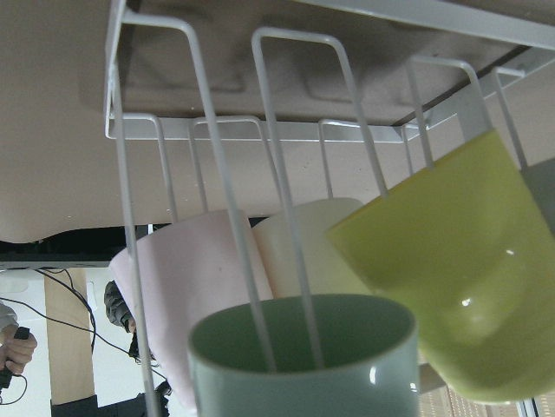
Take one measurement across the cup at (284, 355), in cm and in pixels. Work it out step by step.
True size ≈ 6.9 cm
Opposite edges: (189, 355), (416, 355)
Size in pixels = 416 - 189 = 227 px
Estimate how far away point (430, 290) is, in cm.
14.0
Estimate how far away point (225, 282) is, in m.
0.18
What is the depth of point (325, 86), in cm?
23.9
